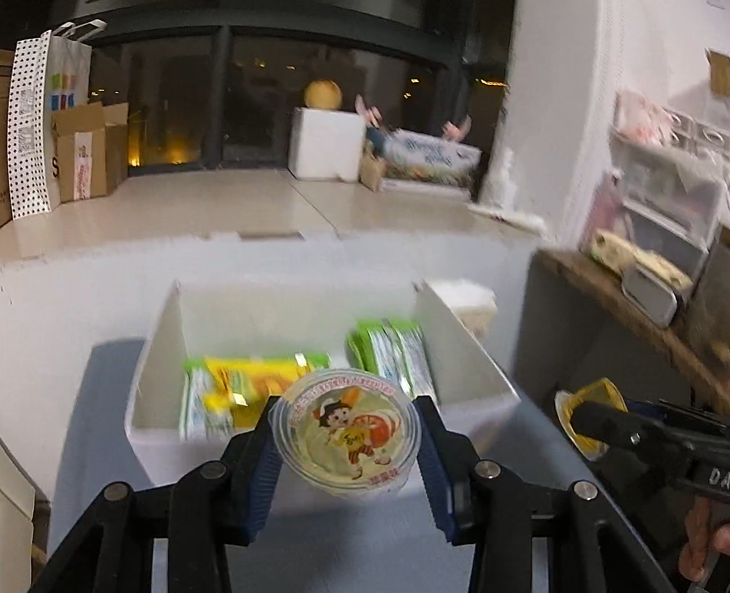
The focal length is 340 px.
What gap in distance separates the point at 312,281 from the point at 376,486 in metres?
0.297

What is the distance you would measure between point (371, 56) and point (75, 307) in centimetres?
100.0

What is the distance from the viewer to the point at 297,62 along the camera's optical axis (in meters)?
0.790

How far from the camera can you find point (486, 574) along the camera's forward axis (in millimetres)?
45

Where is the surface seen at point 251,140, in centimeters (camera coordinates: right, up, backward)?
(-31.7, 45.1, -86.6)

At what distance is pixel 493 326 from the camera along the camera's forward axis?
0.766m

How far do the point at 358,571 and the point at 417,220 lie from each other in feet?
1.822

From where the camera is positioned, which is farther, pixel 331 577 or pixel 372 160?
pixel 372 160

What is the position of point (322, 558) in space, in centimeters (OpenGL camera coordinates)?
(-3.2, -20.8, -21.1)

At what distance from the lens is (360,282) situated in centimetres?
38.9

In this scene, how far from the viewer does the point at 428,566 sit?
214 millimetres

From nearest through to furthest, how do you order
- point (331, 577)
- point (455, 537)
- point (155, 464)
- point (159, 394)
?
point (455, 537), point (155, 464), point (331, 577), point (159, 394)

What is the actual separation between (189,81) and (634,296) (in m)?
1.162

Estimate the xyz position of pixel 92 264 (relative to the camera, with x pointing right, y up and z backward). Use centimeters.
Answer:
(-36.0, 5.0, -34.5)

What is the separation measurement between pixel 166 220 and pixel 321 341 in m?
0.310

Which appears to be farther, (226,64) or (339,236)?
(226,64)

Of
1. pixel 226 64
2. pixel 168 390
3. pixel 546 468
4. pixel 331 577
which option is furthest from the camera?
pixel 226 64

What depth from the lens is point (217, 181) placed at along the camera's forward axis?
70.7 centimetres

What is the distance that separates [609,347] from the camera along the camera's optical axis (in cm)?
107.6

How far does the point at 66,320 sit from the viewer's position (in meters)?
0.353

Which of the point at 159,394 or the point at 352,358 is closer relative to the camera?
the point at 159,394

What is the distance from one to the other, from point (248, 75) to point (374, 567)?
41.24 inches

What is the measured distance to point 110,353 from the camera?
0.360 m
